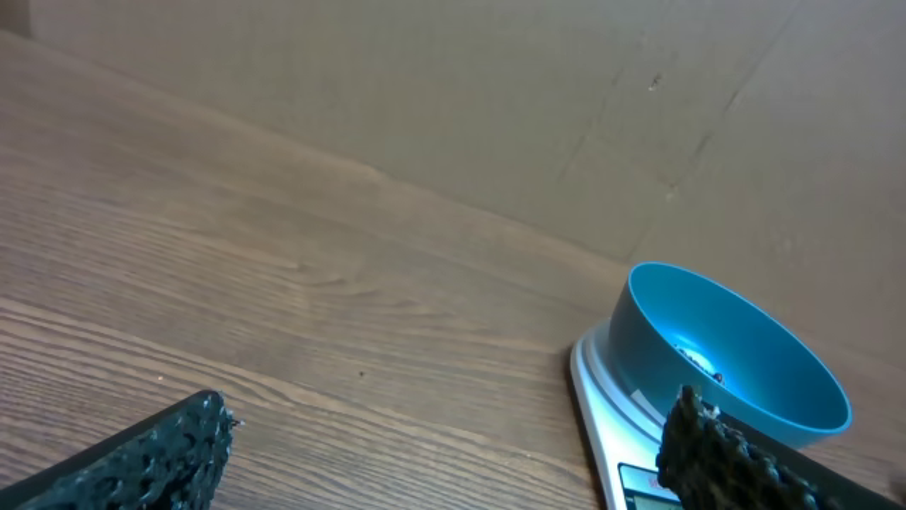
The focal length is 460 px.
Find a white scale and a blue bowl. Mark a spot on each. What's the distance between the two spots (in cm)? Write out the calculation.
White scale: at (624, 424), depth ≈ 33.3 cm
Blue bowl: at (684, 320), depth ≈ 41.8 cm
Difference in the image plane ≈ 10.7 cm
Depth difference = 41.8 - 33.3 = 8.5 cm
Straight-line distance = √(difference in the image plane² + depth difference²) = √(10.7² + 8.5²) = 13.7 cm
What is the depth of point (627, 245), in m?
0.654
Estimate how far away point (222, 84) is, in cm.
56.0
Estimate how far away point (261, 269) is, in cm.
36.0
